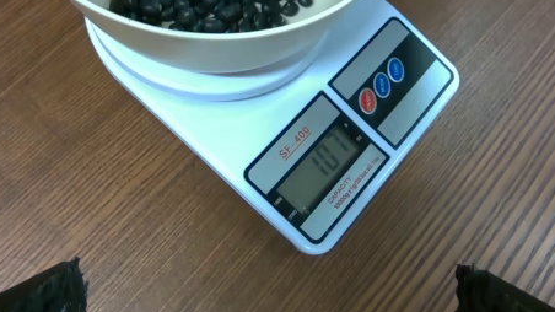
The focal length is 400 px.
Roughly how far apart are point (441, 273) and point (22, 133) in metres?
0.256

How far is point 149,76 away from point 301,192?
10.0 cm

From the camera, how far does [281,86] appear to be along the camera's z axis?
0.737ft

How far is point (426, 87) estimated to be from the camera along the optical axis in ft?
0.801

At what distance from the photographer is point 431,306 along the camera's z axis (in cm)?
23.0

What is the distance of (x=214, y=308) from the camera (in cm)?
21.6

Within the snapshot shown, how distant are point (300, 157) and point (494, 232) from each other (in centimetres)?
13.3

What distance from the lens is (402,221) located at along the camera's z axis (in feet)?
0.787

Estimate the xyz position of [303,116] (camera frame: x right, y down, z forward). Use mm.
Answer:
(15, -22, 224)

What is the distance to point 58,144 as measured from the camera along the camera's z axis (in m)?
0.227

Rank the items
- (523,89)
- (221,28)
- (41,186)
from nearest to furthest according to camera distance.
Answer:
(221,28) < (41,186) < (523,89)

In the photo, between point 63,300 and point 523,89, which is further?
point 523,89

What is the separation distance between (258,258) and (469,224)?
5.18 inches

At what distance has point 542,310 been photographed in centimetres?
7.2

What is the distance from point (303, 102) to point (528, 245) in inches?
6.57

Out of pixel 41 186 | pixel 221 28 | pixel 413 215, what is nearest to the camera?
pixel 221 28

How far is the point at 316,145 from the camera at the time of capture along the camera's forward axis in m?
0.223

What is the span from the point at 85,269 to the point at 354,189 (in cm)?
15.1

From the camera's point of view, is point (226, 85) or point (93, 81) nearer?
point (226, 85)

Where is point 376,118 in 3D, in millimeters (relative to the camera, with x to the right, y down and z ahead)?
(58, -22, 233)

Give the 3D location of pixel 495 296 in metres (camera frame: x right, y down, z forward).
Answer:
(0.046, 0.030, 0.084)

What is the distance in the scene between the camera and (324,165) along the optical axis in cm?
22.2

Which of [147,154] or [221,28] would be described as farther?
[147,154]
